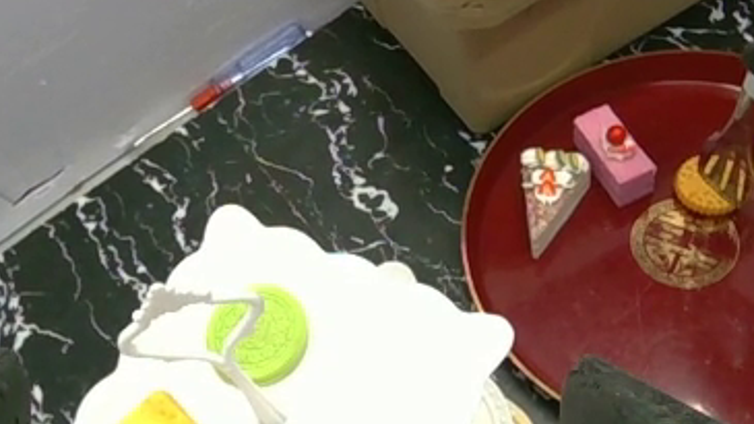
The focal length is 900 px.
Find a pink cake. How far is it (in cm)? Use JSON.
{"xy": [622, 166], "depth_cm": 61.8}
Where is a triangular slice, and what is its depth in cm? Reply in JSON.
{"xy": [556, 168], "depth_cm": 62.7}
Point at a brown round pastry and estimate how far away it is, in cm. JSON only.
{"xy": [697, 197], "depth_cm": 60.3}
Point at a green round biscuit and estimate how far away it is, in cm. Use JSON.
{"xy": [269, 352], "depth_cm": 36.7}
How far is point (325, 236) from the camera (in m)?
0.694
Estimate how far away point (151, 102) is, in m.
0.789
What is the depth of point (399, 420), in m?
0.339
